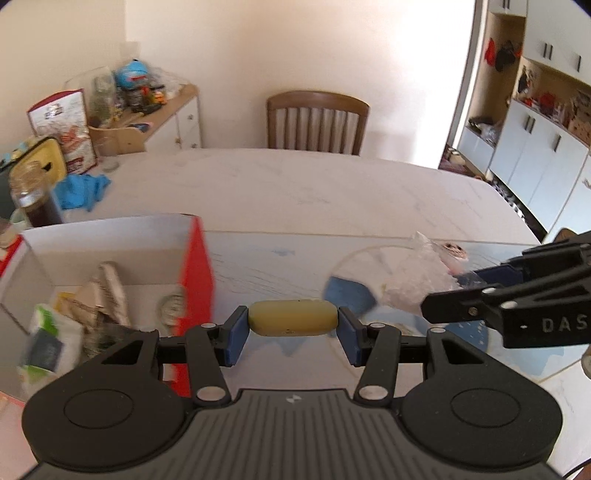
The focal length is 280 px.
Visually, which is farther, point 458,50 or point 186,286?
point 458,50

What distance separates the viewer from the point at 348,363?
0.912ft

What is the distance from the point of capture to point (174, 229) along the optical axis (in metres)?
0.280

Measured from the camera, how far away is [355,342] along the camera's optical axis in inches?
3.94

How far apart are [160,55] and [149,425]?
1379 millimetres

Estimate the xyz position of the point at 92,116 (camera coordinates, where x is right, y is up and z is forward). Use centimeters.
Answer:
(-65.0, 42.0, 64.9)

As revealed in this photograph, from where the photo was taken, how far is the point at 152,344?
83mm

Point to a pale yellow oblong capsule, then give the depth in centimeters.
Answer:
(292,322), 13.2 centimeters

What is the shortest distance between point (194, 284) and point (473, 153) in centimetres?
313.7

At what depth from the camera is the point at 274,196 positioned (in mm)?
498

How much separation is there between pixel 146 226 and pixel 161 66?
114.0cm

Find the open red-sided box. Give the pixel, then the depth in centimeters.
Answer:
(195, 273), 25.0 centimeters

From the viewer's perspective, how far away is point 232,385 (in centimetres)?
25.3

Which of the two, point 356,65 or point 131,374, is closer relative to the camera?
point 131,374

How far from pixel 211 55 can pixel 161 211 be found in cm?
93.5

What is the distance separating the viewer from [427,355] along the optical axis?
81 mm

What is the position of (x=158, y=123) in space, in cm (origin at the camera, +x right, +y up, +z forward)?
(-42.8, 39.1, 74.9)

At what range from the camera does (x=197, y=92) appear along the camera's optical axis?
1069mm

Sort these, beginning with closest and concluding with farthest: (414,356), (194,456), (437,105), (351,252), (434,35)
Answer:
(194,456) < (414,356) < (351,252) < (434,35) < (437,105)
